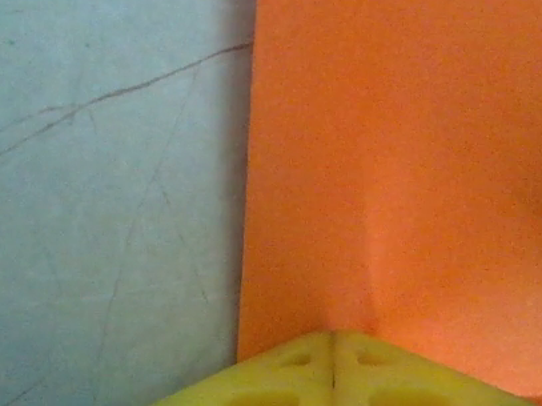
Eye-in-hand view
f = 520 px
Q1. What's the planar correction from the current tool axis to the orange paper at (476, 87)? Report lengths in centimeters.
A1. Right 2.6 centimeters, up 4.4 centimeters

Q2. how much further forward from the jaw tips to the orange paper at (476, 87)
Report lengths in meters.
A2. 0.022 meters

